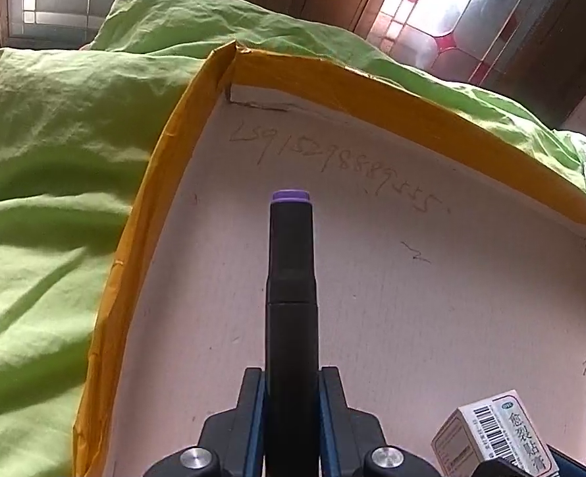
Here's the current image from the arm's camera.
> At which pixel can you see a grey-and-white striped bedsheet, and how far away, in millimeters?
There isn't a grey-and-white striped bedsheet in this view.
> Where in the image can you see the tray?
(152, 212)
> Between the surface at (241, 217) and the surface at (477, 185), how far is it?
Estimated: 156 mm.
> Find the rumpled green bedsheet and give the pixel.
(0, 265)
